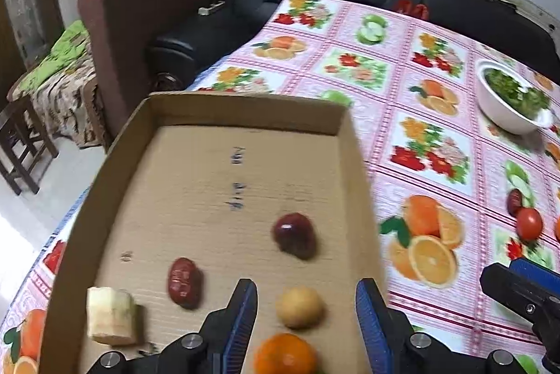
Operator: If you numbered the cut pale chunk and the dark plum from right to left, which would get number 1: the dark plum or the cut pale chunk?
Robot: the dark plum
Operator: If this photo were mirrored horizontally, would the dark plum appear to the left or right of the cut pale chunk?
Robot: left
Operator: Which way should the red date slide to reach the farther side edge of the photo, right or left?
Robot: right
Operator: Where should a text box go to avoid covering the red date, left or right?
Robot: right
